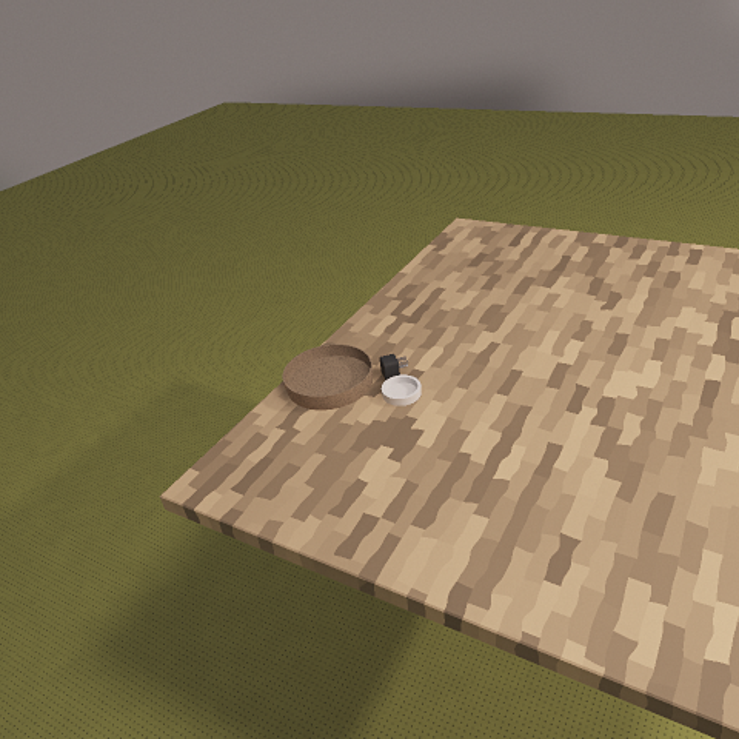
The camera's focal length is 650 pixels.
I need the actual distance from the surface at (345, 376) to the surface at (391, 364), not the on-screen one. 8.5 centimeters
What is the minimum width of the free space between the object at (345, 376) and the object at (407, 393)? 2.3 centimeters
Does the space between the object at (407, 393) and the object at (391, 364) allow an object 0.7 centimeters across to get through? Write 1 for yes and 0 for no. 1
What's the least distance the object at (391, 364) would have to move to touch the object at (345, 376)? 1.4 centimeters
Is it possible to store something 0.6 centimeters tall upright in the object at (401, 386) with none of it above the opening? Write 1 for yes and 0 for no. 1
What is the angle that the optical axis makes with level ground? 35 deg
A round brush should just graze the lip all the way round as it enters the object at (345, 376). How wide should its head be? 14.5 centimeters
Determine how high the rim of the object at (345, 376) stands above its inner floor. 2.2 centimeters
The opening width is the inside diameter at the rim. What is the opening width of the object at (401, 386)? 5.4 centimeters
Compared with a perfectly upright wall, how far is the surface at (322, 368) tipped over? 90 deg
